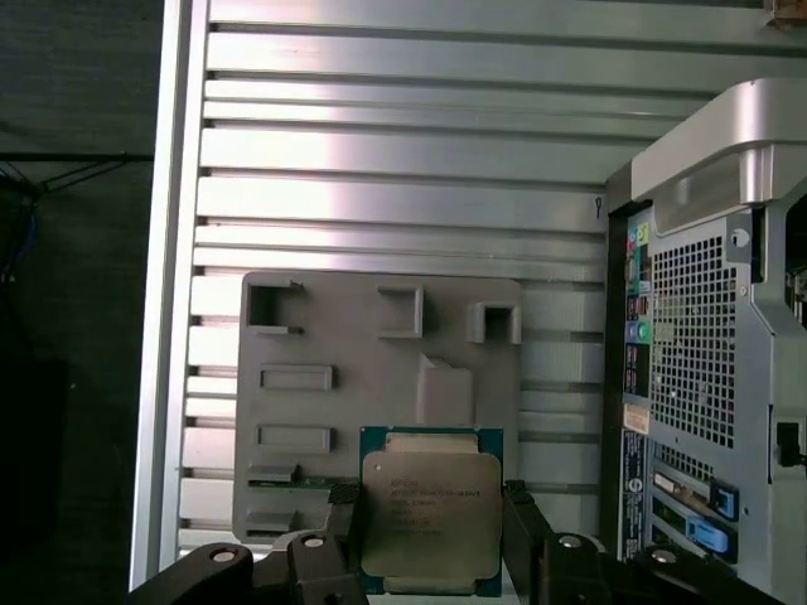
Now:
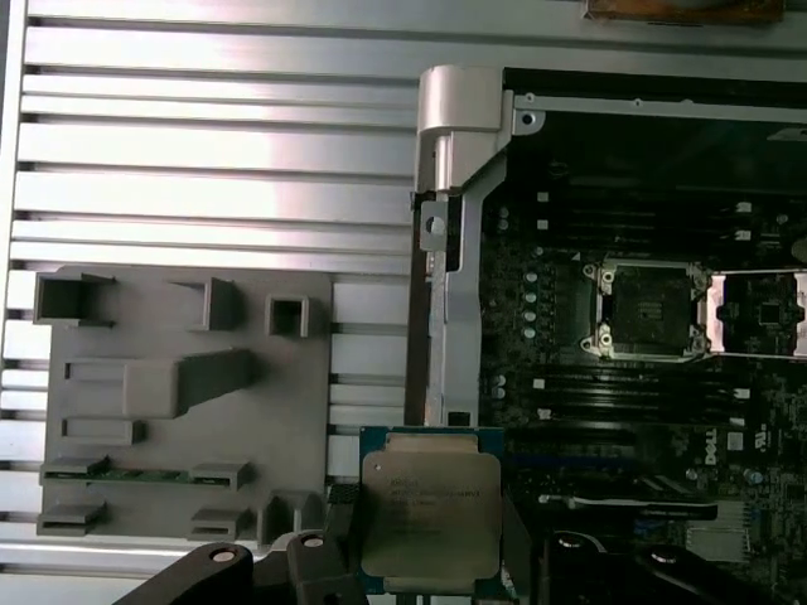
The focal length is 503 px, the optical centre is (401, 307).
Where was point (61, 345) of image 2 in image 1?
[249, 352]
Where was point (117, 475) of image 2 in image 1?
[318, 483]
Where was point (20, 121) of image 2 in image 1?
[202, 127]
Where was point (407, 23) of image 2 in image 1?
[589, 30]
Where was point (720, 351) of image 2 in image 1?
out of view
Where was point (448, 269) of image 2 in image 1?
[753, 280]
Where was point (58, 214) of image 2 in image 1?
[240, 220]
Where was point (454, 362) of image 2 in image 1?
[784, 373]
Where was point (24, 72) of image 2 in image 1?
[206, 78]
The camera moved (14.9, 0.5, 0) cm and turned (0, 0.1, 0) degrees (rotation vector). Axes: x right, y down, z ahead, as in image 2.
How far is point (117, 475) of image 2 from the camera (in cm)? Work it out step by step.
In image 1: (318, 483)
Lens distortion: small
Corrected for the turn = (318, 483) rotated by (0, -0.1, 0) degrees = (317, 483)
Disparity in x = 317 - 117 = 200 px
Pixels from centre = 317 - 401 = -84 px
Depth = (focal length * move right - pixels from centre * move ahead) / disparity = (503 * 14.9 - (-84) * 0) / 200 = (7494.7 - 0) / 200 = 7494.7 / 200 = 37.5 cm
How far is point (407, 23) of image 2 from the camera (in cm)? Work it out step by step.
In image 1: (589, 30)
Lens distortion: small
Corrected for the turn = (589, 30) rotated by (0, -0.1, 0) degrees = (588, 30)
Disparity in x = 588 - 407 = 181 px
Pixels from centre = 588 - 401 = 187 px
Depth = (focal length * move right - pixels from centre * move ahead) / disparity = (503 * 14.9 - 187 * 0) / 181 = (7494.7 - 0) / 181 = 7494.7 / 181 = 41.4 cm
